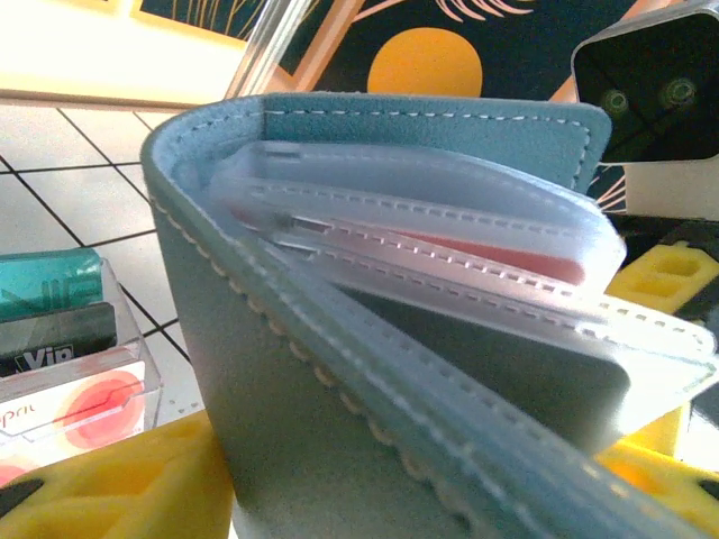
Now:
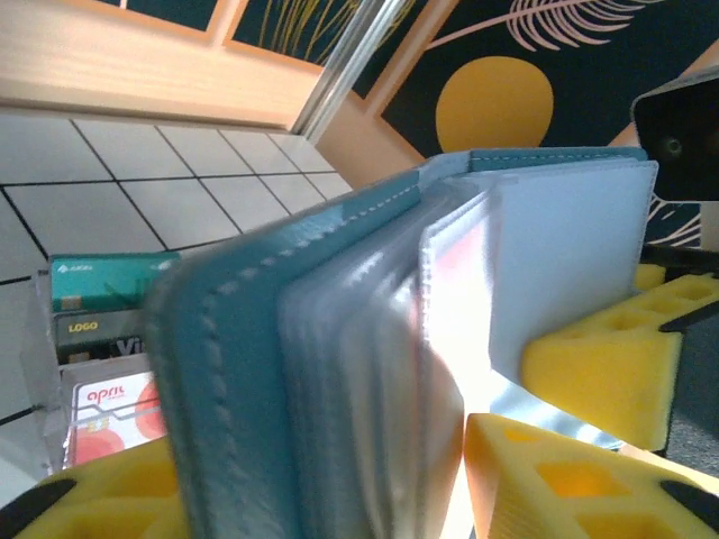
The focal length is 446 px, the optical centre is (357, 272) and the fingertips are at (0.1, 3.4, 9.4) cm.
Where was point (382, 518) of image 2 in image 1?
out of view
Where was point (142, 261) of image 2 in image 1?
[50, 260]
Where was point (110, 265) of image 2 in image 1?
[7, 268]
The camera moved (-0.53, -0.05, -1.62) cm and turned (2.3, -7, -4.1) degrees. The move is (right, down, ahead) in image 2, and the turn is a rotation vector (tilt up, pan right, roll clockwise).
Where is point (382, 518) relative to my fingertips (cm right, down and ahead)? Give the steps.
Same point in image 1: out of view, so can't triangulate
Depth: about 7.7 cm
Right of the camera = (x - centre x) * depth / focal length = (382 - 357) * 7.7 / 446 = 0.4 cm
Down from the camera = (y - centre y) * depth / focal length = (518 - 272) * 7.7 / 446 = 4.2 cm
From the fingertips = (right, down, depth) - fingertips = (0.4, 4.2, 7.7) - (0.1, 3.4, 9.4) = (0.3, 0.8, -1.7) cm
Between the fingers? yes
